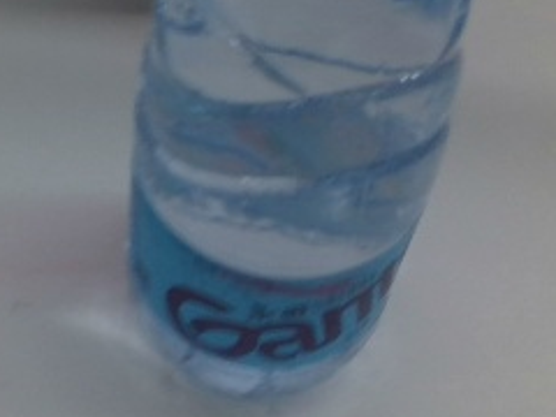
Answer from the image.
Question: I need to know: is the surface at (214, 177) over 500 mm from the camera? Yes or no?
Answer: no

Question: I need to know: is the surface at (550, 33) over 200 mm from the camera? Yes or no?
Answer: yes

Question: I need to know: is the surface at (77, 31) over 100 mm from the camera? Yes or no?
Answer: yes

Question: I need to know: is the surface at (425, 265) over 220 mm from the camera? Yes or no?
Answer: yes

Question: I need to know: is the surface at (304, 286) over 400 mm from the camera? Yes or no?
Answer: no

